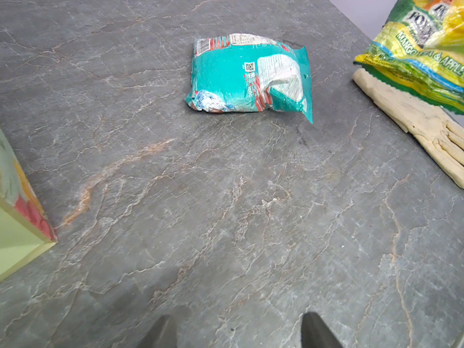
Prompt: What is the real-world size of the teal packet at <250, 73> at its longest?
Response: ~5.9 inches.

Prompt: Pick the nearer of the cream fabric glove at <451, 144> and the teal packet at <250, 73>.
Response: The teal packet.

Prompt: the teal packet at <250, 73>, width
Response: ~3.7 inches.

